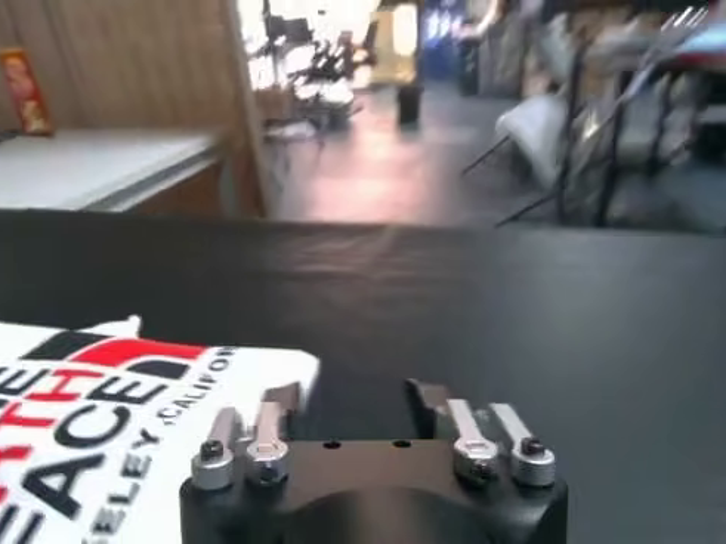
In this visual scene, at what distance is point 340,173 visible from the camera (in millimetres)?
3004

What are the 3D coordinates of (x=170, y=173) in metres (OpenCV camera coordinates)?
(-0.330, -0.168, 0.814)

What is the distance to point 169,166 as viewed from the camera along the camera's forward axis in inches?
31.40

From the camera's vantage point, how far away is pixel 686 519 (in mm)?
176

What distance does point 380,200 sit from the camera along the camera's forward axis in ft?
8.40

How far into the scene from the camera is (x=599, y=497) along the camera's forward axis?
187 millimetres

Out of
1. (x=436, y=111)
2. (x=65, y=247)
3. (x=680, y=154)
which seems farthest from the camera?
(x=436, y=111)

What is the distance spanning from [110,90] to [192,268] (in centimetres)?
123.7

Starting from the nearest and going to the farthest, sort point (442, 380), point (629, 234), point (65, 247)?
point (442, 380) → point (629, 234) → point (65, 247)

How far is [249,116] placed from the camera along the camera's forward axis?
1.03m

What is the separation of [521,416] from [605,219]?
195.7 centimetres

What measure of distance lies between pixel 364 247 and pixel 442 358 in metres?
0.14

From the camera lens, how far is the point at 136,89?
4.406 feet

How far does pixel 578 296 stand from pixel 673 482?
0.402 ft

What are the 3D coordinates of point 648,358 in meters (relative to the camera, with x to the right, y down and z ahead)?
(0.138, 0.042, 0.242)

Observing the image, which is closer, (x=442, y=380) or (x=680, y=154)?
(x=442, y=380)

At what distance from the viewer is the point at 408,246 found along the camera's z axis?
0.37 metres

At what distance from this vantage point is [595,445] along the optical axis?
0.676 feet

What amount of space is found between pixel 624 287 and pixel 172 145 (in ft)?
2.60

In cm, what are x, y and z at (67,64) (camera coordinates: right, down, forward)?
(-85.2, -59.8, 134.7)

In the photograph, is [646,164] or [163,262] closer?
[163,262]

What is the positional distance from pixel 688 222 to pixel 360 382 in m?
1.96
